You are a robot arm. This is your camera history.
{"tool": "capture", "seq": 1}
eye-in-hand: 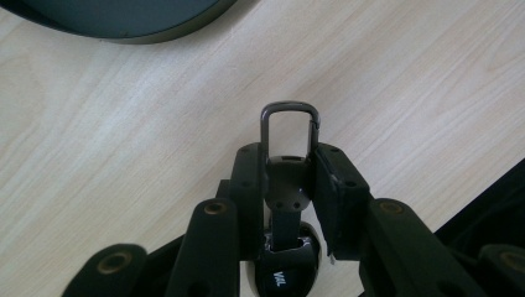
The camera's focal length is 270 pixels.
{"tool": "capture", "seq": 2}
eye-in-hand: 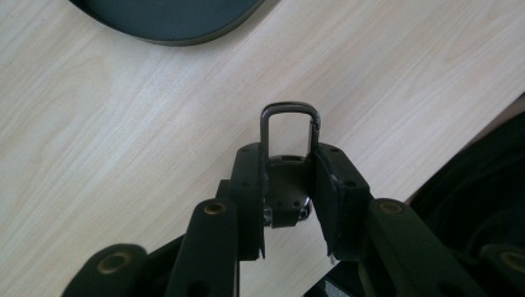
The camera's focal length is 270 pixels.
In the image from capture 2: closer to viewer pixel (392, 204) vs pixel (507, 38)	pixel (392, 204)
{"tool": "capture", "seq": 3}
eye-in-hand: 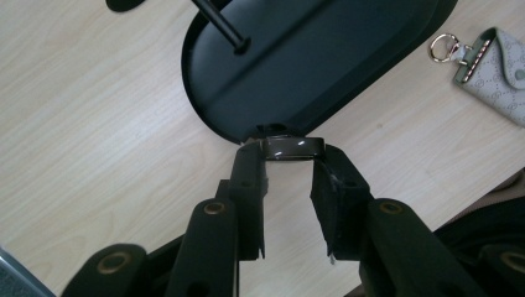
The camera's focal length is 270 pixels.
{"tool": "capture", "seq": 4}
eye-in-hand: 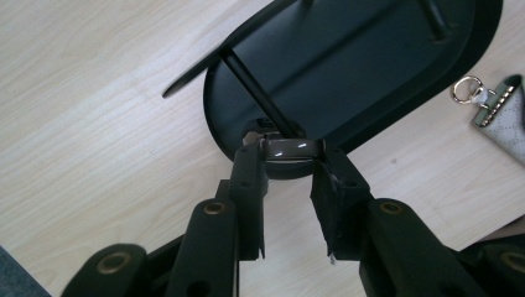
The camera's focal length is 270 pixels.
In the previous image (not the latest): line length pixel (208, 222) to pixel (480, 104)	360 mm
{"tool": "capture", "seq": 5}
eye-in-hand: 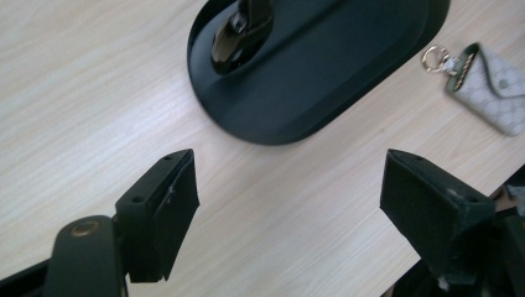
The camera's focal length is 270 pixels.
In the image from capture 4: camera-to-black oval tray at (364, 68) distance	270 mm
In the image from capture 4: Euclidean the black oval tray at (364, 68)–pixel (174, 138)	206 mm
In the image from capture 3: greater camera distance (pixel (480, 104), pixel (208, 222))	pixel (480, 104)
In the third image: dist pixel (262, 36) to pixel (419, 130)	203 mm
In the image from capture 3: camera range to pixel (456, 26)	285 mm
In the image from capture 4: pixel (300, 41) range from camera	260 mm
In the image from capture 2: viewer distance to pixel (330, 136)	216 mm
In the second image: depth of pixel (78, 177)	200 mm
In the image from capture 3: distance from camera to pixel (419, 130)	301 mm
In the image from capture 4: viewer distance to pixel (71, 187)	274 mm
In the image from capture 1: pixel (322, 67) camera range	152 mm
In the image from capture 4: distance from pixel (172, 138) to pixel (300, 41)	159 mm
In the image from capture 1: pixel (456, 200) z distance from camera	185 mm
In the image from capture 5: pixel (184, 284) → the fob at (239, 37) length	228 mm
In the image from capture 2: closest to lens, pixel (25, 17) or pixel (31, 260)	pixel (25, 17)
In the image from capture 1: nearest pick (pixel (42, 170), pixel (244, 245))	pixel (244, 245)
